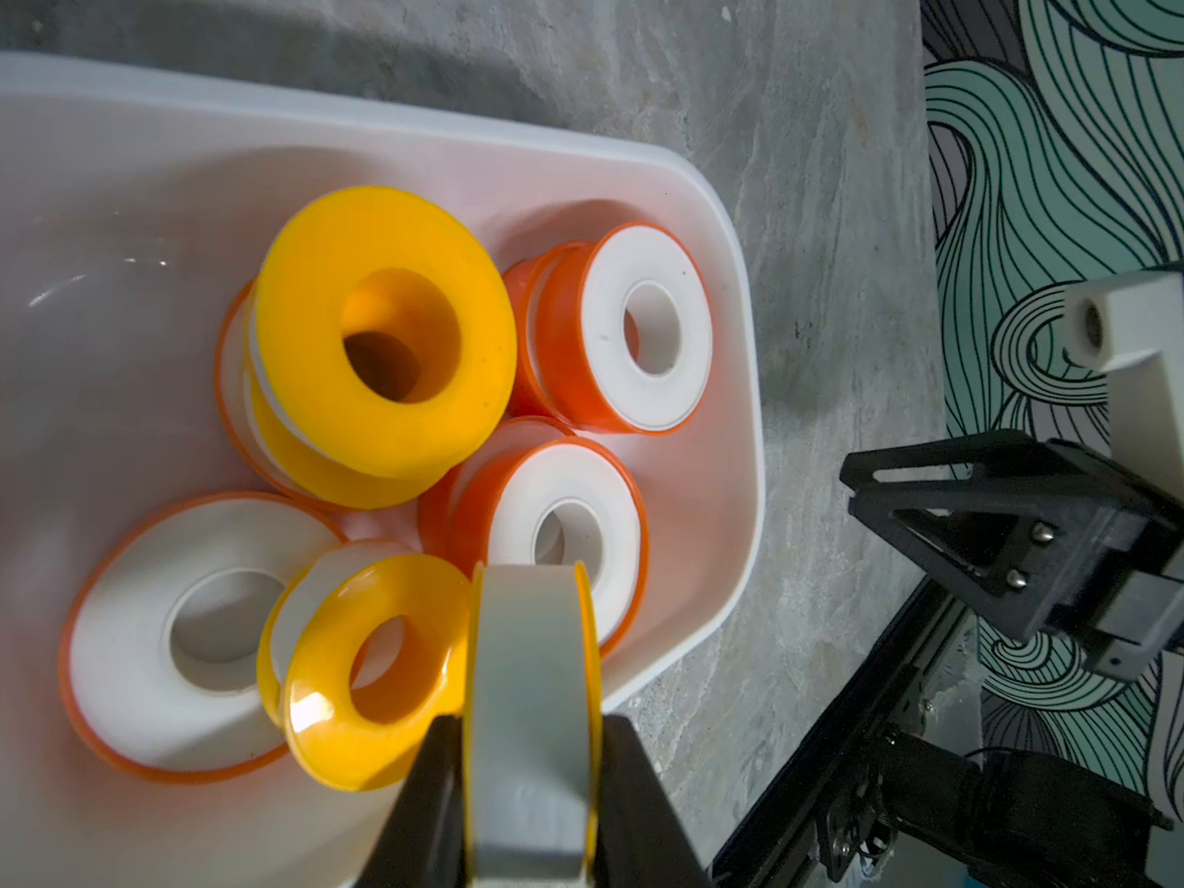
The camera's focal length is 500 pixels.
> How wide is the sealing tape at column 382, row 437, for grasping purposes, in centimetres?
about 5.9 centimetres
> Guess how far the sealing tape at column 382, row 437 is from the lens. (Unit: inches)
about 4.3 inches
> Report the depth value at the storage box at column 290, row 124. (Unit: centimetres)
about 10.8 centimetres
